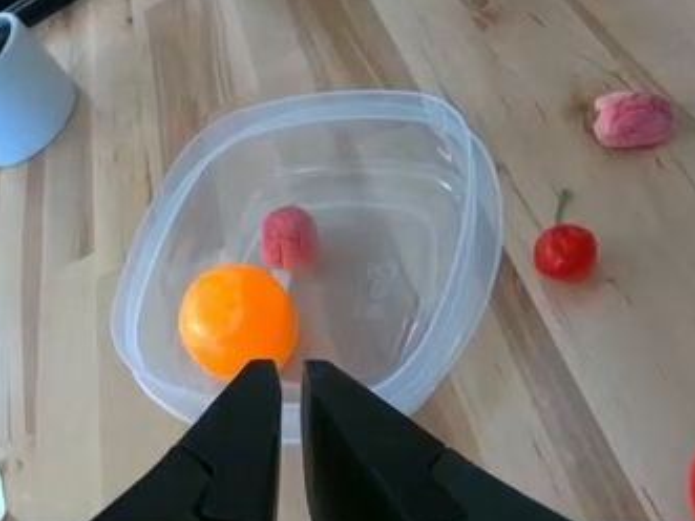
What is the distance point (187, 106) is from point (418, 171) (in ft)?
0.61

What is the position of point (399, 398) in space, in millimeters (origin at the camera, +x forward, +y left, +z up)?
(288, -21, -57)

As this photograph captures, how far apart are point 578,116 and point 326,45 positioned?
0.558 feet

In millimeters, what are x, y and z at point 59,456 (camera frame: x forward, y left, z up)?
(330, 148, -101)

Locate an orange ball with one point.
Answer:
(238, 318)

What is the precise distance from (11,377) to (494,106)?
307mm

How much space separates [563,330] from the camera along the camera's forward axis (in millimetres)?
284

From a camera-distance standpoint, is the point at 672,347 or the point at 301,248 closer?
the point at 672,347

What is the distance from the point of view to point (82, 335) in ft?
1.22

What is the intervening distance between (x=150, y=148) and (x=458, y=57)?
0.667 feet

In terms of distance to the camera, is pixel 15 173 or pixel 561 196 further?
pixel 15 173

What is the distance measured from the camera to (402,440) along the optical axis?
0.257ft

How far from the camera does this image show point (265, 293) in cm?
29.9

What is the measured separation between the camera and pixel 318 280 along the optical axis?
0.34 m

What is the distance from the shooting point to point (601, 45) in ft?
1.18

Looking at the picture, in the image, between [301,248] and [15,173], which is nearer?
[301,248]

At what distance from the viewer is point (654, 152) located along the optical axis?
31.5 centimetres

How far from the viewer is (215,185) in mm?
403
